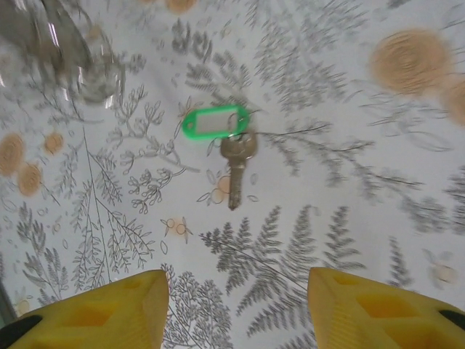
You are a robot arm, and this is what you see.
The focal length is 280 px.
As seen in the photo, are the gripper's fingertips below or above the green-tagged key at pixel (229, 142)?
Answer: Below.
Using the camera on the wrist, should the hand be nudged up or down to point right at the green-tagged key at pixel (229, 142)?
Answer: Up.
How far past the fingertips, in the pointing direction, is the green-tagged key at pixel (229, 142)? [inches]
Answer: 4.4 inches.
